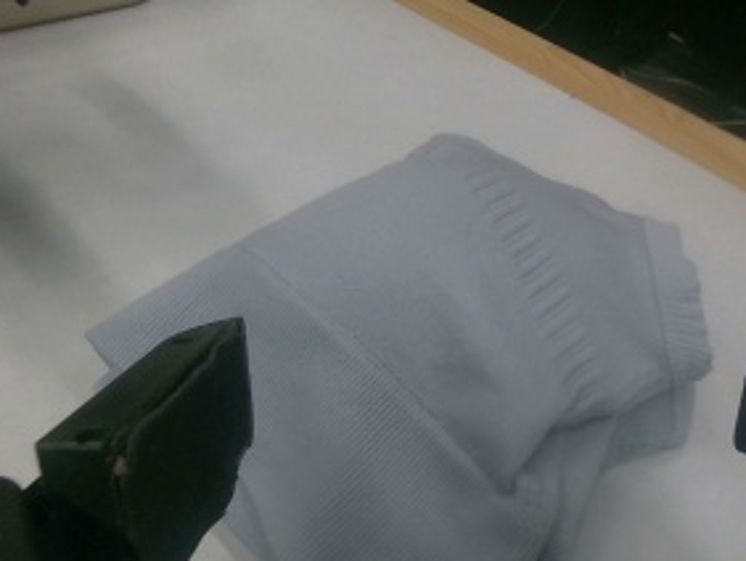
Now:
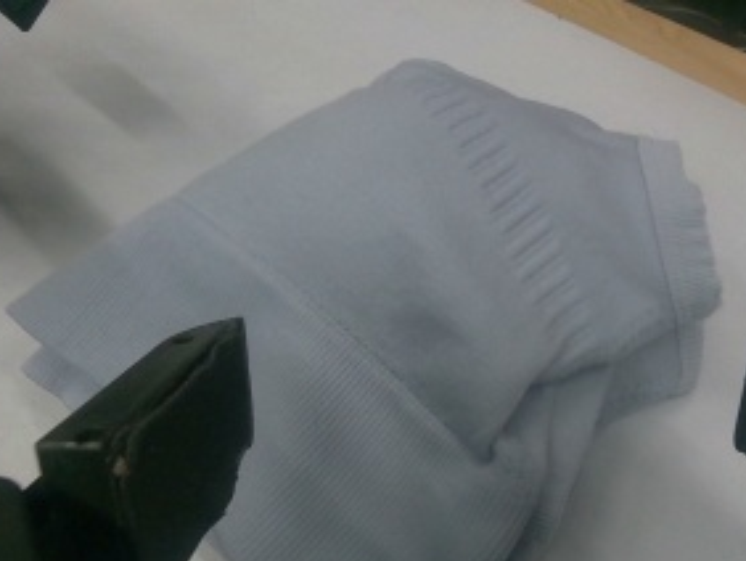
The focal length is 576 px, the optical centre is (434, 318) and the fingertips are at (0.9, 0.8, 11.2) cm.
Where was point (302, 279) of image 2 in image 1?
[354, 326]
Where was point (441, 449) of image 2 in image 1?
[469, 481]
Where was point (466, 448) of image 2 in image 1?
[492, 481]
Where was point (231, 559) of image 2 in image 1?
out of view
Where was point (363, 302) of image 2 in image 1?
[407, 350]
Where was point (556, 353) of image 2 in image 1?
[571, 403]
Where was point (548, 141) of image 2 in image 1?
[569, 220]
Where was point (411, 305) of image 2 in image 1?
[450, 355]
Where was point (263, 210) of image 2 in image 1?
[320, 263]
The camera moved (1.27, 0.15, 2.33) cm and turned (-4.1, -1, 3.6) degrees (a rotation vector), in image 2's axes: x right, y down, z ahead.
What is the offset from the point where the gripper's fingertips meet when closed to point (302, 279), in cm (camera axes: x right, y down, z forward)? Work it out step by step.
Same point in image 1: (354, 326)
Lens distortion: small
With the camera's turn undone = (354, 326) rotated by (4.1, 1, -3.6) degrees = (363, 289)
Shift in x = 363 - 302 = 61 px
Pixels from centre = 363 - 434 = -71 px
Depth = (focal length · move right - pixels from centre · move ahead) / shift = (576 · 1.27 - (-71) · 2.33) / 61 = (731.52 - (-165.43)) / 61 = 896.95 / 61 = 14.7 cm
Right of the camera = (x - centre x) · depth / focal length = (302 - 434) · 14.7 / 576 = -3.4 cm
Down from the camera = (y - centre y) · depth / focal length = (279 - 318) · 14.7 / 576 = -1.0 cm
From the fingertips = (right, down, depth) - fingertips = (-3.4, -1.0, 14.7) - (0.9, 0.8, 11.2) = (-4.3, -1.8, 3.5) cm
Between the fingers? no
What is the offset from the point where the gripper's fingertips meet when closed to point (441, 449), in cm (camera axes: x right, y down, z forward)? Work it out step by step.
Same point in image 1: (469, 481)
Lens distortion: small
With the camera's turn undone = (469, 481) rotated by (4.1, 1, -3.6) degrees = (487, 435)
Shift in x = 487 - 441 = 46 px
Pixels from centre = 487 - 434 = 53 px
Depth = (focal length · move right - pixels from centre · move ahead) / shift = (576 · 1.27 - 53 · 2.33) / 46 = (731.52 - 123.49) / 46 = 608.03 / 46 = 13.2 cm
Right of the camera = (x - centre x) · depth / focal length = (441 - 434) · 13.2 / 576 = 0.2 cm
Down from the camera = (y - centre y) · depth / focal length = (449 - 318) · 13.2 / 576 = 3.0 cm
From the fingertips = (right, down, depth) - fingertips = (0.2, 3.0, 13.2) - (0.9, 0.8, 11.2) = (-0.7, 2.2, 2.0) cm
Between the fingers? no
